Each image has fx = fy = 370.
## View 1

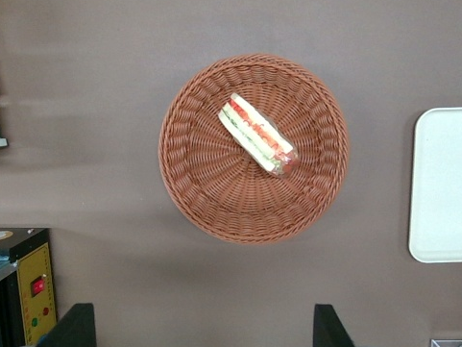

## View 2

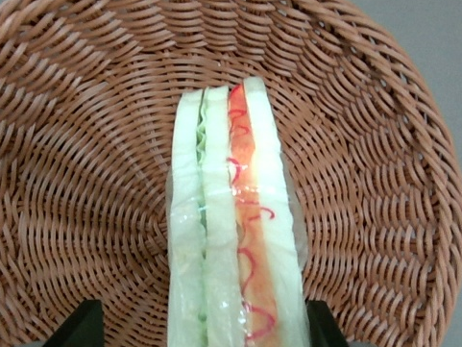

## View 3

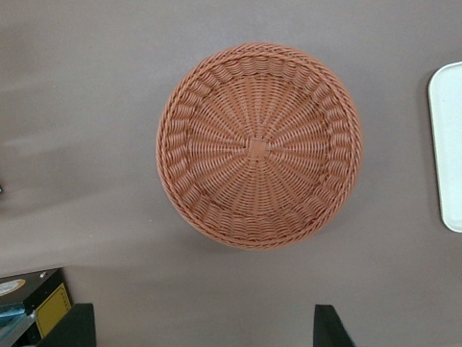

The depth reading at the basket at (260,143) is 22.6 in.
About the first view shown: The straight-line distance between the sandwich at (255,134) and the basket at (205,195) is 6.3 in.
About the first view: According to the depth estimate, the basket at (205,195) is 24.9 in from the camera.
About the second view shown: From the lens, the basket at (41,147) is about 9.0 in away.
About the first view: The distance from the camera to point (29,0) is 24.1 in.
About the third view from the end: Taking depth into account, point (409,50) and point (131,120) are 18.5 in apart.
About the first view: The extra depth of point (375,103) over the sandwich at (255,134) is 3.4 in.
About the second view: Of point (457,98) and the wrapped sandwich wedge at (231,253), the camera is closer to the wrapped sandwich wedge at (231,253).
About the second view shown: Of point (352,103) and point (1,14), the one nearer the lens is point (1,14).
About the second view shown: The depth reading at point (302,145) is 9.0 in.
